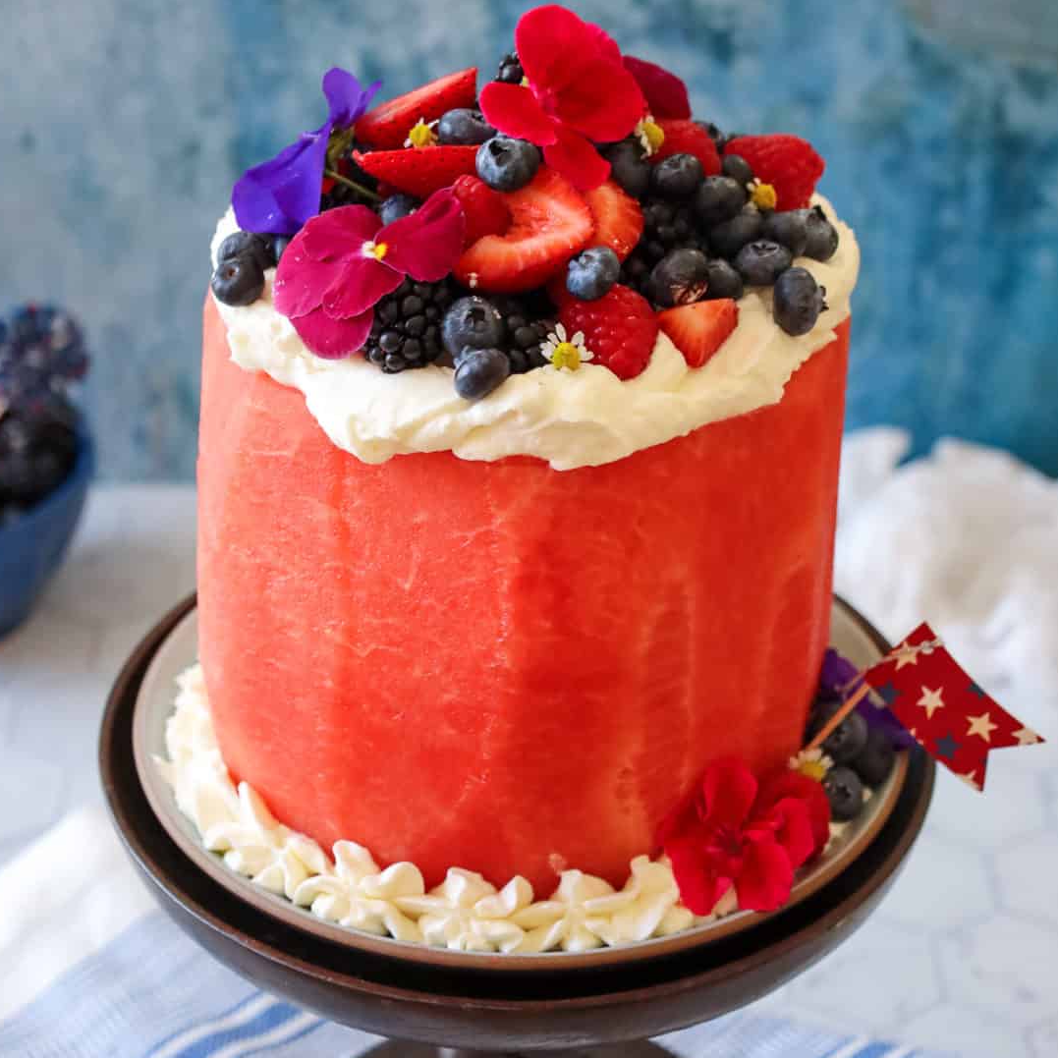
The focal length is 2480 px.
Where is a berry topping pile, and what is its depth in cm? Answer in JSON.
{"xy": [527, 218], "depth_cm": 56.9}
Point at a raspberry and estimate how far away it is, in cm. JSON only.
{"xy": [615, 330], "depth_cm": 55.4}
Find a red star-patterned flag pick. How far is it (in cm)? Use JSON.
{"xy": [945, 705], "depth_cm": 62.5}
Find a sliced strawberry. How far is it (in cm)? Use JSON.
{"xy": [529, 237], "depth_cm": 56.4}
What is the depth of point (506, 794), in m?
0.595
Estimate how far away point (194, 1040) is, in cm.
79.6
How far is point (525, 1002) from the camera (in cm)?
57.9
